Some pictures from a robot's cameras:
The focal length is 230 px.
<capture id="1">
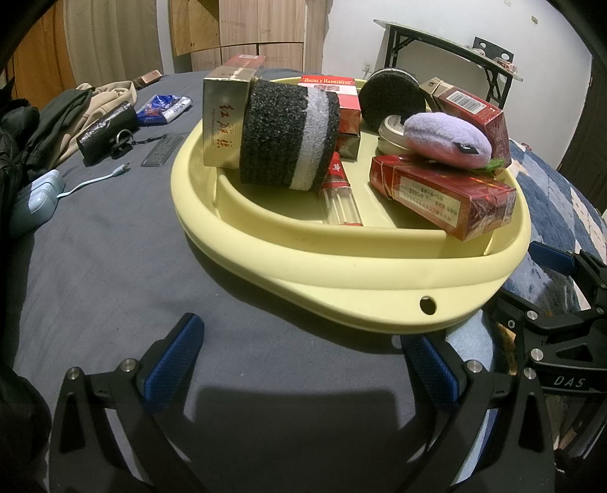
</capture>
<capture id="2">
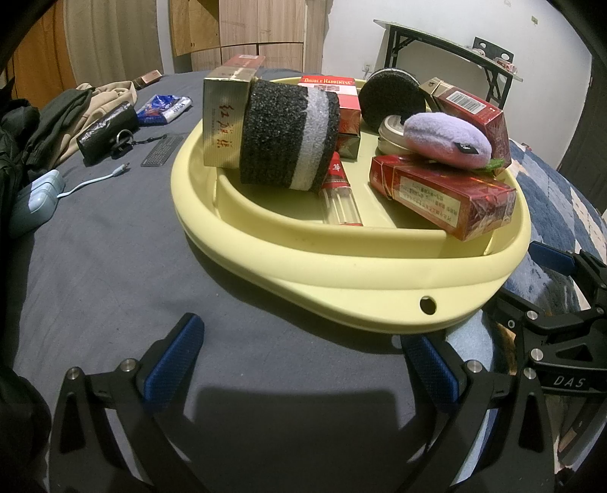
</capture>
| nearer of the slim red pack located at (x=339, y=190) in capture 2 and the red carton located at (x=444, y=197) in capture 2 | The red carton. |
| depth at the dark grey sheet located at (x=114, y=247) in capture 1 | 11.8 cm. |
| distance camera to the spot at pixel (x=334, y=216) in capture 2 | 12.3 cm. |
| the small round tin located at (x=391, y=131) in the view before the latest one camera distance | 14.2 cm. |
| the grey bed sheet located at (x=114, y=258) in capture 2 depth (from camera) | 11.4 cm. |
